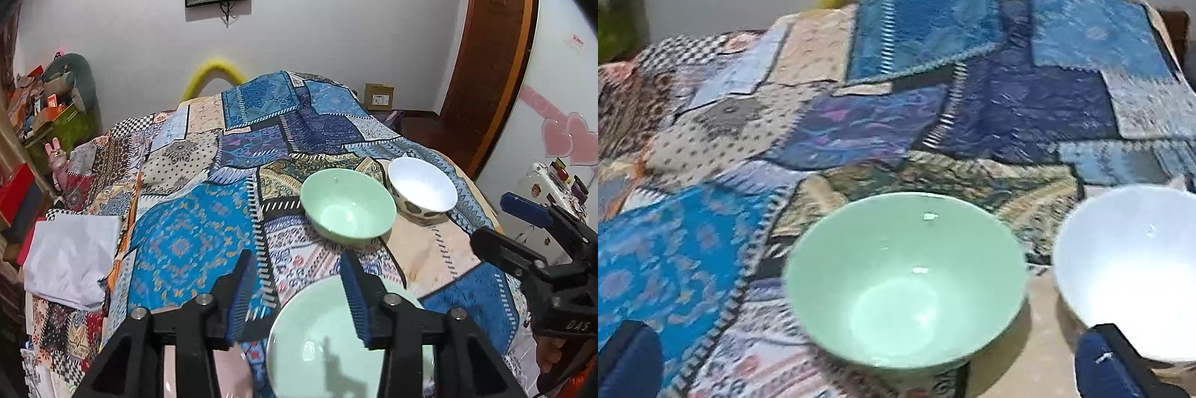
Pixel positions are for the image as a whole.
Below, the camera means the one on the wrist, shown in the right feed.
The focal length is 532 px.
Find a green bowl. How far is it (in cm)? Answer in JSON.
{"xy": [904, 281], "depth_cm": 36.5}
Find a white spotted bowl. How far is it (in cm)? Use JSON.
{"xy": [1163, 275], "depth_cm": 31.9}
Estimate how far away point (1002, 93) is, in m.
0.58
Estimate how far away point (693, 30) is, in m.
1.77
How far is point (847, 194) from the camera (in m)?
0.42
